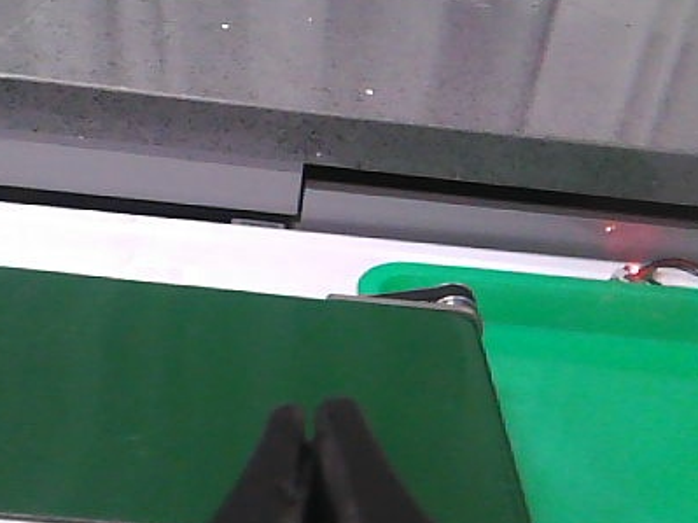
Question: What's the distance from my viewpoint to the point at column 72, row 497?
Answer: roughly 30.5 centimetres

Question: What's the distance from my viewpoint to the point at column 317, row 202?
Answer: roughly 62.4 centimetres

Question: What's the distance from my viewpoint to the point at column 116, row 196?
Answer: roughly 61.0 centimetres

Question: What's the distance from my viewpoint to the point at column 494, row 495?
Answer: roughly 33.5 centimetres

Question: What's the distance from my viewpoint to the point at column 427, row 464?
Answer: roughly 34.5 centimetres

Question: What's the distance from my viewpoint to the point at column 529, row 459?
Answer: roughly 45.7 centimetres

